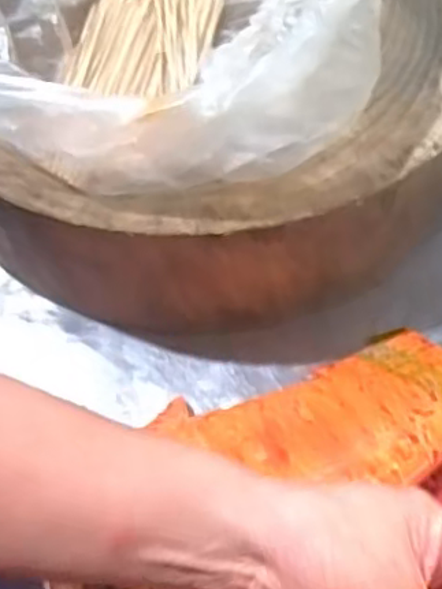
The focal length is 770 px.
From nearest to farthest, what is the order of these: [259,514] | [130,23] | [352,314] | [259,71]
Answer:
[259,514], [259,71], [130,23], [352,314]

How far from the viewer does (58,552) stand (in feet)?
1.036

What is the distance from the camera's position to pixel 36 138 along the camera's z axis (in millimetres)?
408

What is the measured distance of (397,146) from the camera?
0.428m

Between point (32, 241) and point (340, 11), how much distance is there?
8.48 inches

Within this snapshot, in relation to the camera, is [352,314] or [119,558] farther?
[352,314]

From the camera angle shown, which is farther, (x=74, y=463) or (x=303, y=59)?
(x=303, y=59)

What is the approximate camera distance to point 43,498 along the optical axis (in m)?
0.315

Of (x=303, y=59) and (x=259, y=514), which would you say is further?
(x=303, y=59)

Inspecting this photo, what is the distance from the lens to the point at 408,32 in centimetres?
48.1

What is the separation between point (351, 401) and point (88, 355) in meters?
0.167

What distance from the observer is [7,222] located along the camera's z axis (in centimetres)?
44.7

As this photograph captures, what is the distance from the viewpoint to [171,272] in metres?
0.442

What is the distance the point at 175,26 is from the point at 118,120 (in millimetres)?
127

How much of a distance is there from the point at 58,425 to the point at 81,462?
0.060 ft

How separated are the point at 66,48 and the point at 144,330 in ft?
0.597

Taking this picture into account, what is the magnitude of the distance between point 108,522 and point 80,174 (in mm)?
185

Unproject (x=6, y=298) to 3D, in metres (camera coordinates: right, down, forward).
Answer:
(-0.142, 0.002, 0.517)

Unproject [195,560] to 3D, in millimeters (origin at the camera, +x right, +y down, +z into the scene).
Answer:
(-10, 100, 313)

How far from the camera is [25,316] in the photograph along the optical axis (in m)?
0.510

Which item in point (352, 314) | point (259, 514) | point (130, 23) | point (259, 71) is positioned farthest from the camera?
point (352, 314)

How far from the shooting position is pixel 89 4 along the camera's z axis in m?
0.483

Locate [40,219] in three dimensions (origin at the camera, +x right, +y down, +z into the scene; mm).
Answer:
(-99, -42, 423)
